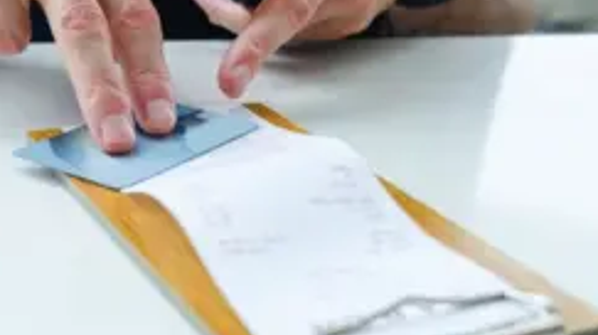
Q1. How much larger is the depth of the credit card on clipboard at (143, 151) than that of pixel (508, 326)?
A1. 14.0 centimeters

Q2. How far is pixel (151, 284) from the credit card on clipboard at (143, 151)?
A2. 9.8 centimeters

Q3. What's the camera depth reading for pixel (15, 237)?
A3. 63.4 centimeters

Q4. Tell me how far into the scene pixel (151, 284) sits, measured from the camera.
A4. 60.1 centimeters

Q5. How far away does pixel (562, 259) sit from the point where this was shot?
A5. 61.7 centimeters

